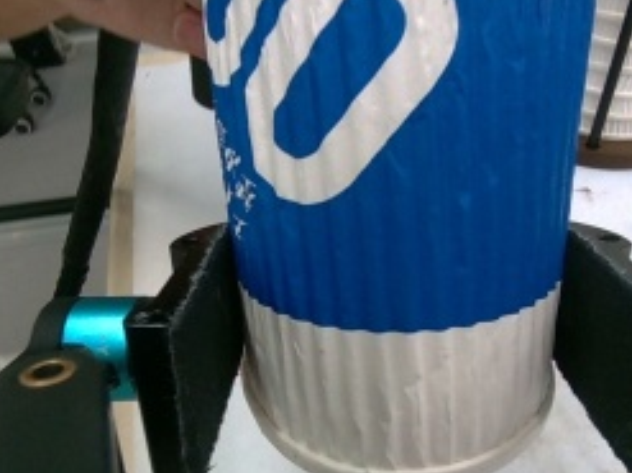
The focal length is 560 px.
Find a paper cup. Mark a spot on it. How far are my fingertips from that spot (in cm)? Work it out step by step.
Where the fingertips would meet: pixel (394, 325), depth ≈ 11.2 cm
Paper cup: pixel (397, 90), depth ≈ 6.8 cm
Ahead = object depth − fingertip depth = 6.8 − 11.2 = -4.4 cm
Right of the fingertips ≈ -0.3 cm
Down from the fingertips ≈ -3.1 cm
Straight-line distance = √(ahead² + right² + down²) = √((-4.4)² + (-0.3)² + (-3.1)²) = 5.4 cm
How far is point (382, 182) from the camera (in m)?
0.073
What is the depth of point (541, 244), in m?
0.084
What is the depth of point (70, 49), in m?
2.341
